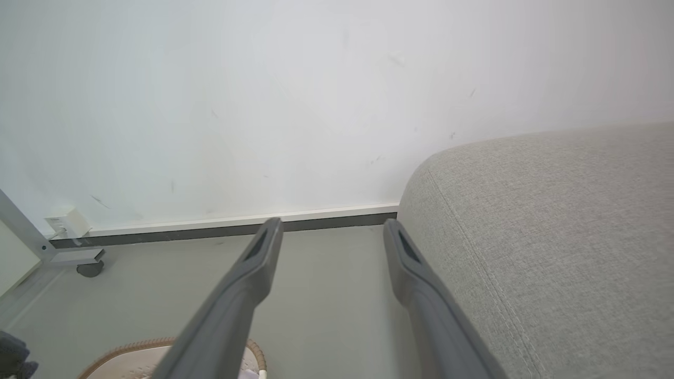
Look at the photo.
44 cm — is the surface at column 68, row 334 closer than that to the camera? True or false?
False
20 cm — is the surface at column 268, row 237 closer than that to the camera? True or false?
True
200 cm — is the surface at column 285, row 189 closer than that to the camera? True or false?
True
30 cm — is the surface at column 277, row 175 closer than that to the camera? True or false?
False
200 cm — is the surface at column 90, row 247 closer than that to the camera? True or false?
True
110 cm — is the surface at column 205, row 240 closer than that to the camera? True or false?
True
